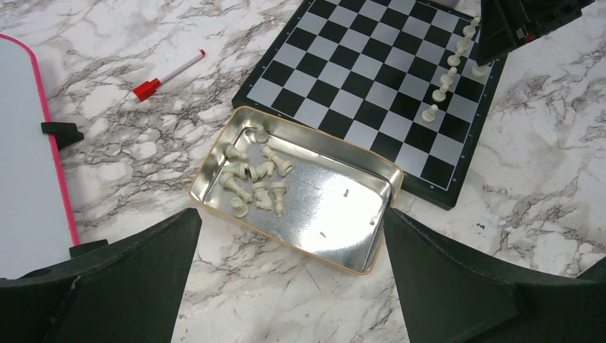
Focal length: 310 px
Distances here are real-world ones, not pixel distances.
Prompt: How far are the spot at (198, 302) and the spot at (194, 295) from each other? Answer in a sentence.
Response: The distance is about 0.008 m.

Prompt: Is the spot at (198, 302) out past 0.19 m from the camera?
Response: Yes.

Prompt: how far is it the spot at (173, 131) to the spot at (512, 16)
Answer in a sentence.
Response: I'd say 0.381 m.

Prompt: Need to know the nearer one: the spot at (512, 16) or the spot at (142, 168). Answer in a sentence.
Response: That would be the spot at (512, 16).

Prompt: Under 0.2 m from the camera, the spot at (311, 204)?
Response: No.

